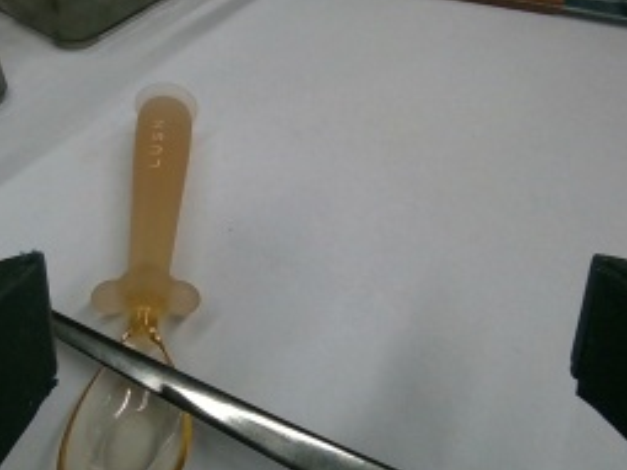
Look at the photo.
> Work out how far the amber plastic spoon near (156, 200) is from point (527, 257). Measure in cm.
11.7 cm
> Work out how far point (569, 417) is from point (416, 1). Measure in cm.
20.8 cm
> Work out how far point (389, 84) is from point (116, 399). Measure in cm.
16.3 cm
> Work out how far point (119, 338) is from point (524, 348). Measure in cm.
11.2 cm
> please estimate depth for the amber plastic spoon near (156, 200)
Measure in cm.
15.0 cm
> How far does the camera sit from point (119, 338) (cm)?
13.5 cm
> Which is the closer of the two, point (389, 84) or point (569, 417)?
Point (569, 417)
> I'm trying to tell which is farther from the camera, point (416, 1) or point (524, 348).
Point (416, 1)
